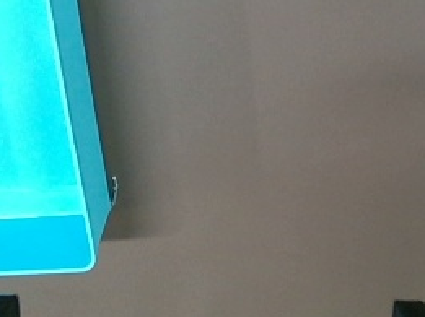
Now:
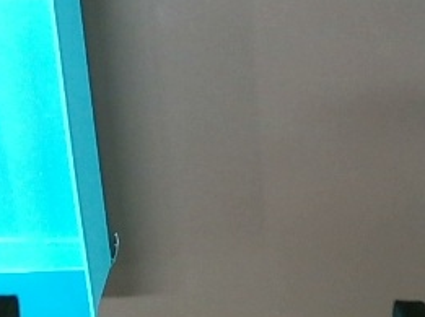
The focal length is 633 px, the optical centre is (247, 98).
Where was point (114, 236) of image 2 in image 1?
[112, 180]
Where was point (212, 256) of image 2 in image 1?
[210, 197]
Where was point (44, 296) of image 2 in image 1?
[46, 239]
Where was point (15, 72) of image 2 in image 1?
[7, 19]
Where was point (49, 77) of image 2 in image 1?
[42, 23]
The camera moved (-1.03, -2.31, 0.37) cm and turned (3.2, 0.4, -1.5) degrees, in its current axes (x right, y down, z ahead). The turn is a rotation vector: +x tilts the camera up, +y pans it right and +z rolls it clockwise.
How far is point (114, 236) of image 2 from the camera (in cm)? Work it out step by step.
In image 1: (112, 180)
Lens distortion: small
Corrected for the turn = (112, 180) rotated by (-3.2, -0.4, 1.5) degrees = (104, 213)
Shift in y = 213 - 236 = -23 px
Pixels from centre = 213 - 98 = 115 px
Depth = (focal length × move down - pixels from centre × move ahead) / shift = (633 × (-2.31) - 115 × 0.37) / (-23) = (-1462.23 - 42.55) / (-23) = -1504.78 / (-23) = 65.4 cm
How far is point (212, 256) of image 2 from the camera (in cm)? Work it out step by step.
In image 1: (210, 197)
Lens distortion: small
Corrected for the turn = (210, 197) rotated by (-3.2, -0.4, 1.5) degrees = (202, 233)
Shift in y = 233 - 256 = -23 px
Pixels from centre = 233 - 98 = 135 px
Depth = (focal length × move down - pixels from centre × move ahead) / shift = (633 × (-2.31) - 135 × 0.37) / (-23) = (-1462.23 - 49.95) / (-23) = -1512.18 / (-23) = 65.7 cm
